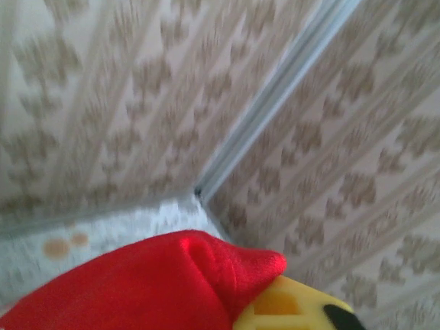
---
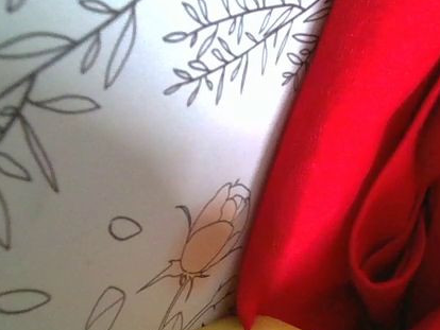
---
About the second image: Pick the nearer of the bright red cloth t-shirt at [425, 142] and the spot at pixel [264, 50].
the spot at pixel [264, 50]

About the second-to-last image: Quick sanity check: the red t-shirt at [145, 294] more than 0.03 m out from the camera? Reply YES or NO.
YES

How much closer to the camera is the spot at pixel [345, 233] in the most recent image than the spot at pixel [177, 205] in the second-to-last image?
0.602 m

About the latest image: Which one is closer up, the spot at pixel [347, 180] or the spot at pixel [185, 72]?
the spot at pixel [185, 72]

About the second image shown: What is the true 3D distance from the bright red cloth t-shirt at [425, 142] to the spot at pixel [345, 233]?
0.031 m

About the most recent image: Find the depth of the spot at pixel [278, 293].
0.087 m

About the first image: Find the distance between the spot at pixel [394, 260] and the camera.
0.508 m

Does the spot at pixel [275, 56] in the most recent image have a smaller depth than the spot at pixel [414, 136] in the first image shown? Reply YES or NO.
YES

